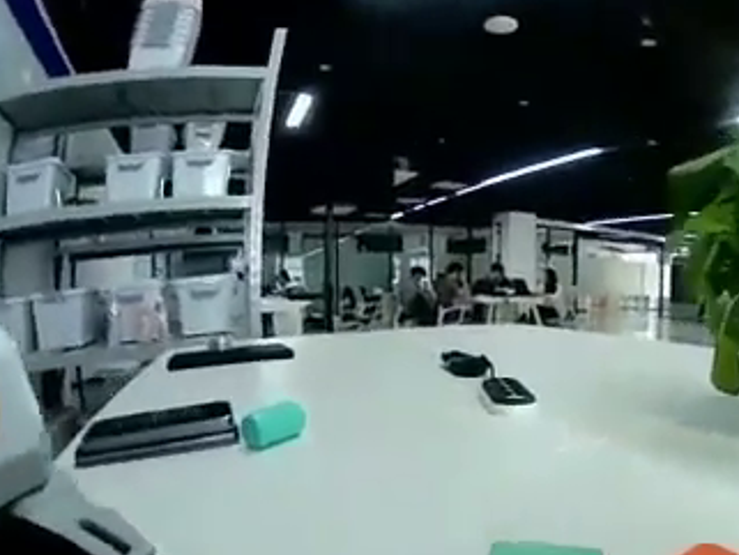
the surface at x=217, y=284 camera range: 2.10 m
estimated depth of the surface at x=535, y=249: 5.63 m
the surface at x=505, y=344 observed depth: 1.01 m
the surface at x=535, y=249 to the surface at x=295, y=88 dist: 3.40 m
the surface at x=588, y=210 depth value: 5.28 m
